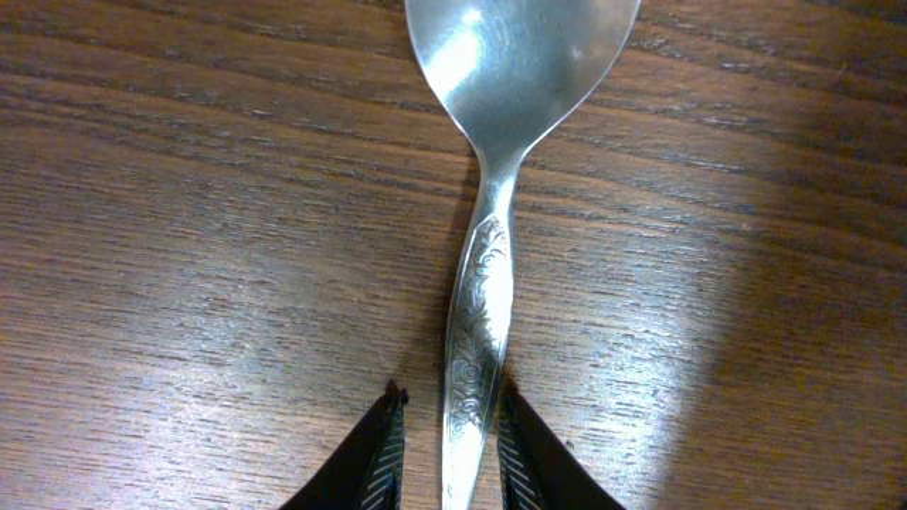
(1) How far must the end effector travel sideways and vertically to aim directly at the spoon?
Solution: 9 mm to the right, 69 mm up.
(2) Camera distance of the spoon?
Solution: Around 63 mm.
